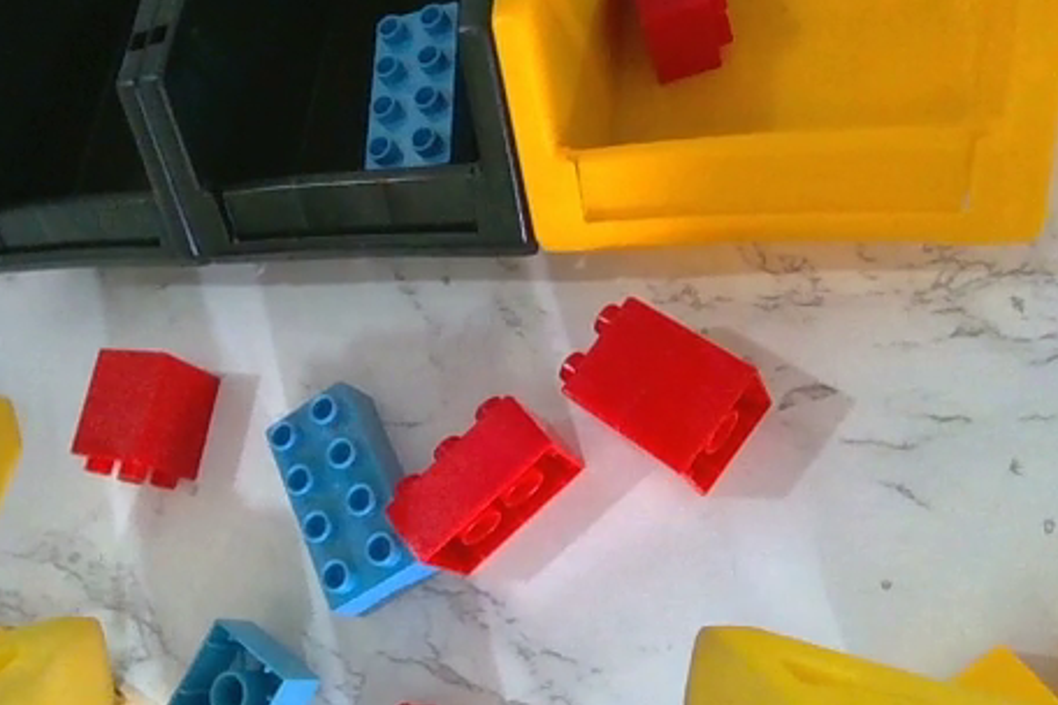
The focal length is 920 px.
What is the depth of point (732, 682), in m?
0.08
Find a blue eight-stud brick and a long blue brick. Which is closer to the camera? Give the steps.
Blue eight-stud brick: at (416, 84), depth ≈ 31.1 cm
Long blue brick: at (342, 497), depth ≈ 27.2 cm
Compare the depths: 27.2 < 31.1
Closer to the camera: long blue brick
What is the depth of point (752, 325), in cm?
25.4
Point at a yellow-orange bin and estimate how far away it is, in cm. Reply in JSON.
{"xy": [766, 184], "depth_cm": 22.8}
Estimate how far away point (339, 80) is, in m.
0.35
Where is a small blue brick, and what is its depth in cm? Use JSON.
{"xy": [242, 694], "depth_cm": 27.3}
